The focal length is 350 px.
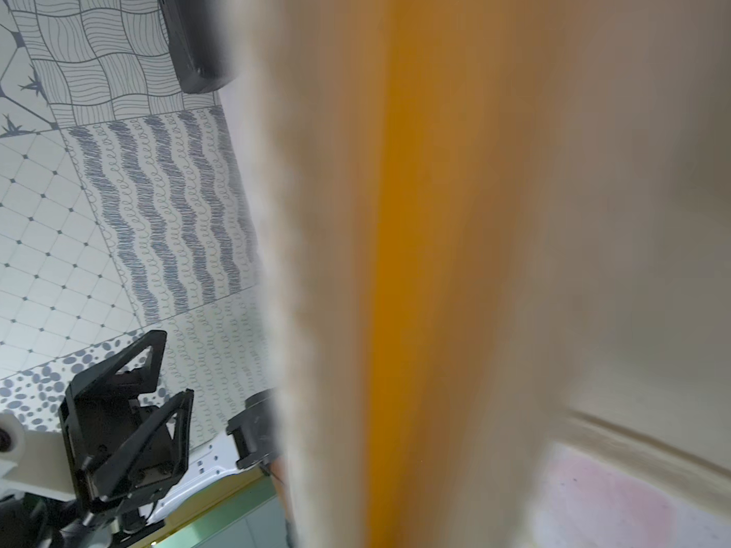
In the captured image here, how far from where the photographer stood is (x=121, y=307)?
639 mm

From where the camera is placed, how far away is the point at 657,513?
16.2 centimetres

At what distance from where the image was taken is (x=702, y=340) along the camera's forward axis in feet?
0.414

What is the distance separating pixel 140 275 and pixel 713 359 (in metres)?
0.758

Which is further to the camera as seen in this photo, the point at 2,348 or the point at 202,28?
the point at 2,348

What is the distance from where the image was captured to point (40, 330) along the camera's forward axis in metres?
0.579

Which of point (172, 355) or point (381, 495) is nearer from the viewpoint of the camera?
point (381, 495)

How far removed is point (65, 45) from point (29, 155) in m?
0.168

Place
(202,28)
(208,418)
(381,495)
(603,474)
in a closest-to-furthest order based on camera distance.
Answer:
(381,495), (603,474), (202,28), (208,418)

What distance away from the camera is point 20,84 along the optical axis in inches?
19.14

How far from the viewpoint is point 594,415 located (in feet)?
0.561

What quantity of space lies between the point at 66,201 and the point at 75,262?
100 millimetres

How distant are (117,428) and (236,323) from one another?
1.663ft

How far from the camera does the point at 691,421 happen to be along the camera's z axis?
137mm

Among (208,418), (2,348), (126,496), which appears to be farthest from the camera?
(208,418)

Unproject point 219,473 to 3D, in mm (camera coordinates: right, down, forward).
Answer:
(-213, 270, 498)

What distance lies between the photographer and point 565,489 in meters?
0.204

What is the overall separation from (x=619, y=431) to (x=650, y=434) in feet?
0.042

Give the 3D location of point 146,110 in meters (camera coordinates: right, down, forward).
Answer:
(-0.383, -0.267, 0.579)

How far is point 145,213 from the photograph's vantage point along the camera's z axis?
61.9cm

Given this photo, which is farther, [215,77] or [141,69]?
[141,69]

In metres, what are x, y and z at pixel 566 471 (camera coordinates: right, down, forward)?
(0.110, 0.101, 0.199)
